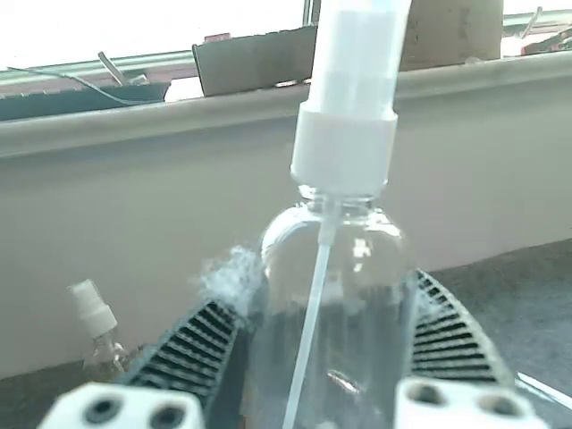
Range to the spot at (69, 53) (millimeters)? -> 744 mm
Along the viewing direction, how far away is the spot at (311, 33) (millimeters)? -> 404 mm
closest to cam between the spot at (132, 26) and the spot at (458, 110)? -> the spot at (458, 110)
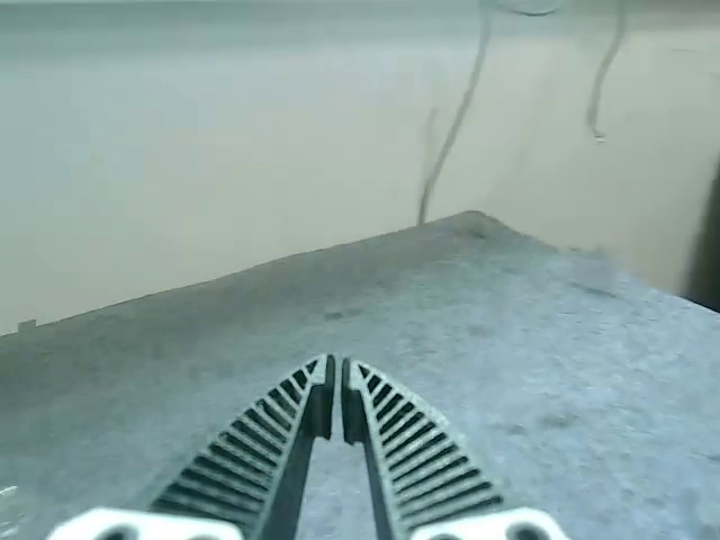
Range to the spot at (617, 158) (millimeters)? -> 741 mm
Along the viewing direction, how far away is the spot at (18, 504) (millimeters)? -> 261 mm
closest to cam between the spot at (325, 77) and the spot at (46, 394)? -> the spot at (46, 394)
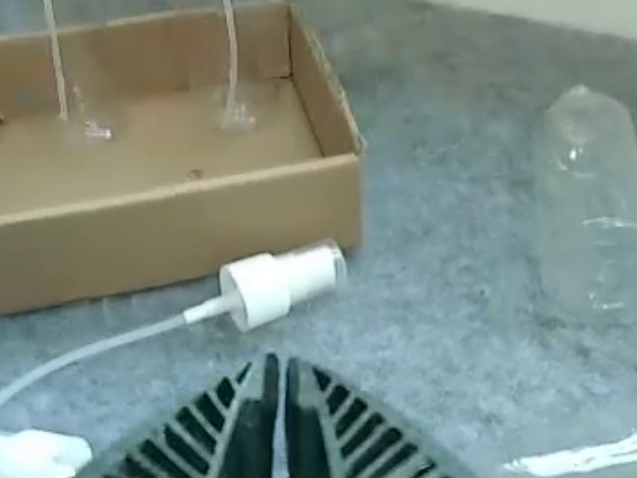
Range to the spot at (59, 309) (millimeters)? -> 294 mm
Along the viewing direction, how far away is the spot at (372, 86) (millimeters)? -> 403 mm
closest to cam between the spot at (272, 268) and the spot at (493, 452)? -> the spot at (493, 452)
